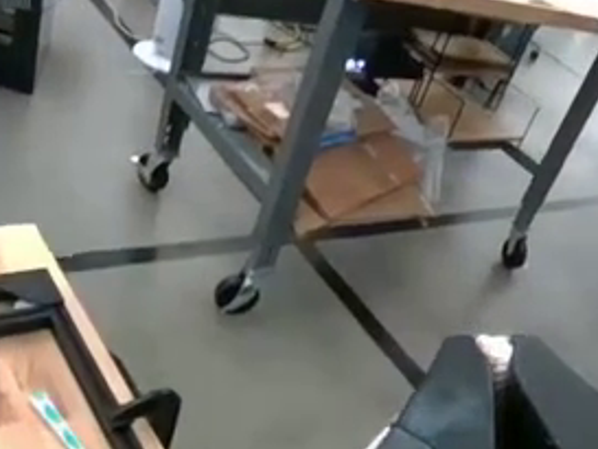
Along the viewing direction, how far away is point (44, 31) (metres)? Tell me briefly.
The camera is 2.88 meters from point (44, 31).
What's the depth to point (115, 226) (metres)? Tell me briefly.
Point (115, 226) sits about 2.25 meters away.
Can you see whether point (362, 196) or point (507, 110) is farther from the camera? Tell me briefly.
Point (507, 110) is further away.
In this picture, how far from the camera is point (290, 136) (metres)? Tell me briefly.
Roughly 1.76 meters from the viewpoint.
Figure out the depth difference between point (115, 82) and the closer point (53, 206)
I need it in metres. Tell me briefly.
0.76 meters more distance.
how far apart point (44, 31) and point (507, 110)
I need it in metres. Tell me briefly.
Just about 1.80 meters.
